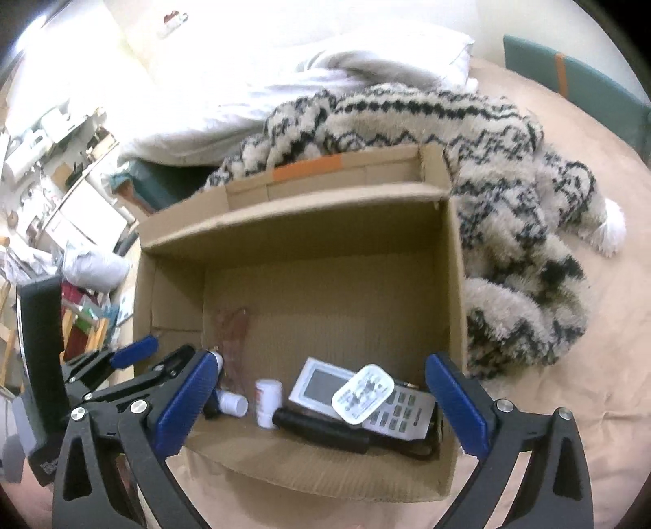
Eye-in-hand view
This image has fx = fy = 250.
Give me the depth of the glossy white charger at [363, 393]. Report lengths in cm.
approx. 15.2 centimetres
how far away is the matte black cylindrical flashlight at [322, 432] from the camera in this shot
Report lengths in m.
approx. 0.180 metres
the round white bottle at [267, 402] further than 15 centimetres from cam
yes
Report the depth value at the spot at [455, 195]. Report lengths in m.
approx. 0.236 metres
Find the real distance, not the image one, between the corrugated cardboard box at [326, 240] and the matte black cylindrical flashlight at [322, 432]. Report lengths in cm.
approx. 15.9 centimetres
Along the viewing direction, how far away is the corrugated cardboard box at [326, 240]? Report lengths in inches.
approx. 8.0 inches
